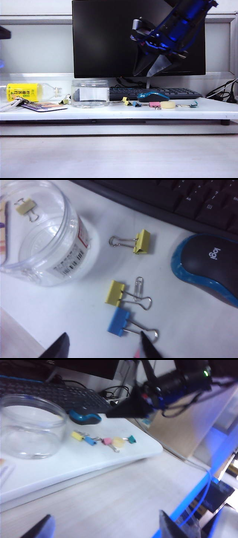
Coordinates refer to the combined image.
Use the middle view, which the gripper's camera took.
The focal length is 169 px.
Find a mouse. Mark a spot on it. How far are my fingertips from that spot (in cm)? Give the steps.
Where the fingertips would meet: at (105, 333), depth: about 9.6 cm
Mouse: at (208, 269), depth: about 14.7 cm
Forward = object depth - fingertip depth = 14.7 - 9.6 = 5.1 cm
Right of the fingertips: about 8.4 cm
Down from the fingertips: about -3.7 cm
Straight-line distance = sqrt(forward^2 + right^2 + down^2) = sqrt(5.1^2 + 8.4^2 + (-3.7)^2) = 10.5 cm
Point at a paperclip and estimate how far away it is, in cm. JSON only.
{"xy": [139, 287], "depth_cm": 18.6}
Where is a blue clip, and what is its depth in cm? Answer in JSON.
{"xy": [119, 321], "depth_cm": 17.1}
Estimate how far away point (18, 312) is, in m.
0.198
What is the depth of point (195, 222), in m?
0.182
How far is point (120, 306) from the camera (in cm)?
18.2
